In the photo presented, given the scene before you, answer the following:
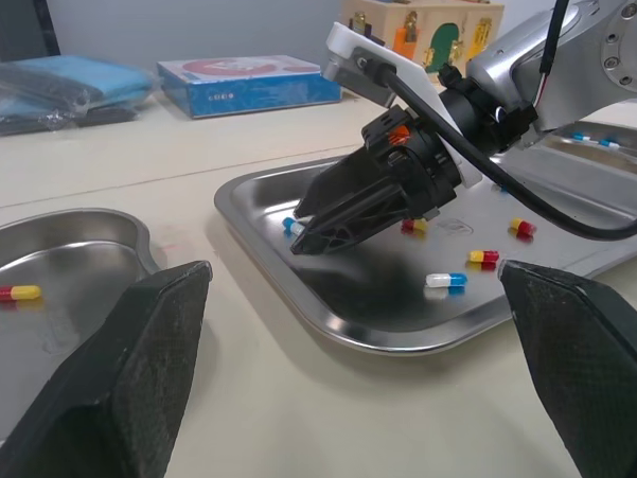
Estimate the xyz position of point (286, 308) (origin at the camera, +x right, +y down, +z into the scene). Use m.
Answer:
(-0.017, 0.037, 0.221)

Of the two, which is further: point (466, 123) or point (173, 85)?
point (173, 85)

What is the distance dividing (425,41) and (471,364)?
67.1 centimetres

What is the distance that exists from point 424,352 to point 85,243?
0.22m

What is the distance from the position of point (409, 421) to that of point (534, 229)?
0.628 feet

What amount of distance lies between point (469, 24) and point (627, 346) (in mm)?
831

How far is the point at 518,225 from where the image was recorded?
0.981 ft

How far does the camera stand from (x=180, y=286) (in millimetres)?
83

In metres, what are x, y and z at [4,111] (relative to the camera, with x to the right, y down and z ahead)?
(-0.369, -0.150, 0.490)

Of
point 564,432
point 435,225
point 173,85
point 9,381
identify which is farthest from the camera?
point 173,85

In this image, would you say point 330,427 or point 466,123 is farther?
point 466,123

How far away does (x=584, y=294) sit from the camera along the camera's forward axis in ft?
0.24

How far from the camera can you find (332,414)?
0.538 ft

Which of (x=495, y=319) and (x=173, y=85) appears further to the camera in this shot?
(x=173, y=85)

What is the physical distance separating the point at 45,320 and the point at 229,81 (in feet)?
1.36

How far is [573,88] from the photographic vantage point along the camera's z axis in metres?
0.21

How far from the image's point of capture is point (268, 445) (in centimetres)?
15.2

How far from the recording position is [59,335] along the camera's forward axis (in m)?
0.20

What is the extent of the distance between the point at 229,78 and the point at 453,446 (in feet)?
1.70

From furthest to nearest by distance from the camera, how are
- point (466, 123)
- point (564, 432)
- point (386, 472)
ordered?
point (466, 123)
point (386, 472)
point (564, 432)

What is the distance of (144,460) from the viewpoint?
6.4 cm

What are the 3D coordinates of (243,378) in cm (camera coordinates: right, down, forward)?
(-3.2, 5.9, 17.8)

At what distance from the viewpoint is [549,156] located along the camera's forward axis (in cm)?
37.2
